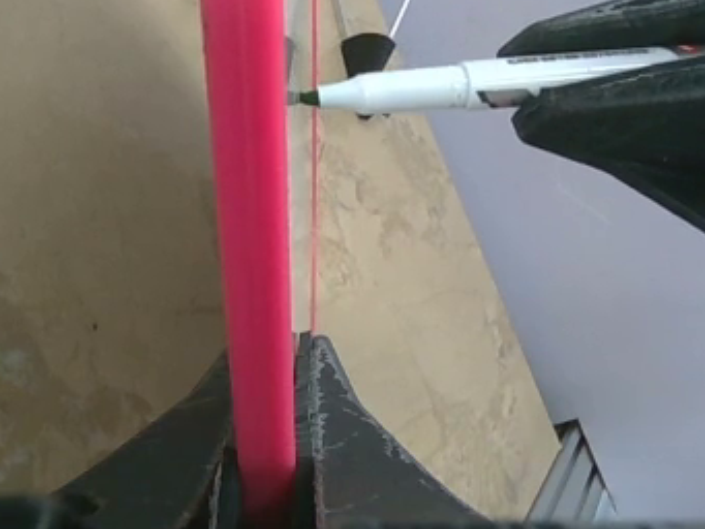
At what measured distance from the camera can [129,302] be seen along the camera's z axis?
335mm

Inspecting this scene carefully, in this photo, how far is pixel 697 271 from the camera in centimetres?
72.2

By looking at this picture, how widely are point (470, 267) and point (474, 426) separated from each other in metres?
0.16

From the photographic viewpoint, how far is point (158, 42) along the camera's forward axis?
1.372 ft

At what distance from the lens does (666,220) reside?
0.72m

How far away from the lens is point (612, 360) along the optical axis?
76.9 cm

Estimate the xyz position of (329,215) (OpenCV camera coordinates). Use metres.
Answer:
(-0.015, -0.032, 0.520)

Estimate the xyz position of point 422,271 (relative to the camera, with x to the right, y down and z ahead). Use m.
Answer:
(0.053, 0.005, 0.619)

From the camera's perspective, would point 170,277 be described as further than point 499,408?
No

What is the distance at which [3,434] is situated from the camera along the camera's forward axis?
0.867 feet

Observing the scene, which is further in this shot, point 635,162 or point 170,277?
point 170,277

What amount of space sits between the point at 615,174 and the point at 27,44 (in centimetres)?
26.1

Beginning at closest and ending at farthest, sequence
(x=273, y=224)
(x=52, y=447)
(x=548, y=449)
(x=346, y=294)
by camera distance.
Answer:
(x=273, y=224)
(x=52, y=447)
(x=346, y=294)
(x=548, y=449)

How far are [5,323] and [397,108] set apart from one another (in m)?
0.19

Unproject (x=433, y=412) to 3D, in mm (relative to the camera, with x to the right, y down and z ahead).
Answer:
(54, 98, 548)

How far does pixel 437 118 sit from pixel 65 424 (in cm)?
57.1

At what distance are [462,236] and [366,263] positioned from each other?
20.4 centimetres

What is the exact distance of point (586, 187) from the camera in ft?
2.44

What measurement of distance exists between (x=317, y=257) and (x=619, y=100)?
0.34 meters

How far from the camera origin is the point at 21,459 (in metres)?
0.27

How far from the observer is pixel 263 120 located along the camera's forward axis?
0.06 metres

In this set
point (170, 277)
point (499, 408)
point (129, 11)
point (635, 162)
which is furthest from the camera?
point (499, 408)

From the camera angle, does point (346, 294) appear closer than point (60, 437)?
No
